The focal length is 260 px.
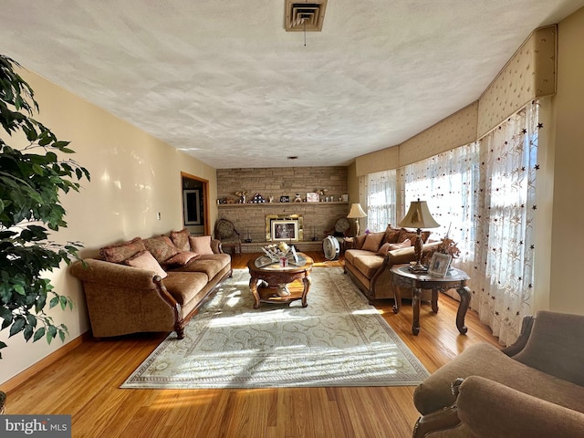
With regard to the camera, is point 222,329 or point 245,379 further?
point 222,329

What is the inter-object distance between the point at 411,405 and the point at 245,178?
6.51 meters

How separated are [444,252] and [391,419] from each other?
1.75 meters

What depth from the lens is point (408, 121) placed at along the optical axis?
3568 mm

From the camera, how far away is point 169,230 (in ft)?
15.1

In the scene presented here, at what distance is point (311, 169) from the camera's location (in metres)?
7.40

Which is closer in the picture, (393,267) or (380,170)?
(393,267)

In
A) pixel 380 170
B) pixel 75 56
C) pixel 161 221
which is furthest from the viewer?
pixel 380 170

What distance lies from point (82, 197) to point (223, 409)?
2367mm

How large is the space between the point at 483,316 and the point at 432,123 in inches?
101

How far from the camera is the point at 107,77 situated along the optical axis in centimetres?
221

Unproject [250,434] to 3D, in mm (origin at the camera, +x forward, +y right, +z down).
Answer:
(1524, -244, 1266)

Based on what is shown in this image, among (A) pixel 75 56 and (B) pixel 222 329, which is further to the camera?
(B) pixel 222 329

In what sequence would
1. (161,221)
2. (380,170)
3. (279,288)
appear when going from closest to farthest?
1. (279,288)
2. (161,221)
3. (380,170)

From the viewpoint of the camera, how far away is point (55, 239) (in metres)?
2.29

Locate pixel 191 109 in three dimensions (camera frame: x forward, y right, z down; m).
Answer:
(2.95, -1.14, -1.25)

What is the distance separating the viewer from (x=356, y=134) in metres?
4.13

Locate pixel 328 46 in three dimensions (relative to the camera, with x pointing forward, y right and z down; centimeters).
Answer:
(187, 26, -124)

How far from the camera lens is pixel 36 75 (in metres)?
2.14

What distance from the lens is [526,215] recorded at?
2100 mm

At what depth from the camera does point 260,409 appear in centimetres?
171

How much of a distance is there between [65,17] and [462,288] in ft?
12.1

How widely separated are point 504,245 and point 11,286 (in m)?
3.38
